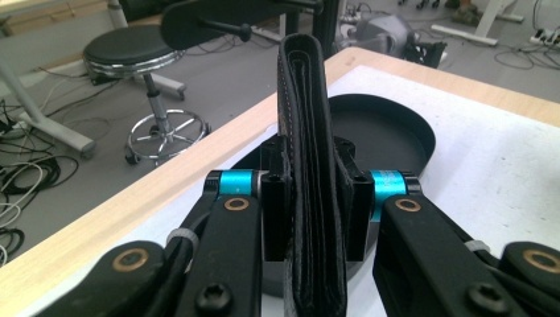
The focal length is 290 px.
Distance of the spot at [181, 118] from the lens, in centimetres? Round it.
about 139 centimetres
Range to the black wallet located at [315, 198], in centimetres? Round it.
about 9 centimetres
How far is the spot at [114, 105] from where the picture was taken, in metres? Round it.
about 1.59 metres
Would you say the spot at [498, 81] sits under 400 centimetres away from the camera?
yes
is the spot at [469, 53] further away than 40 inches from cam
yes
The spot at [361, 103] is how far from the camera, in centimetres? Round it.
about 40 centimetres
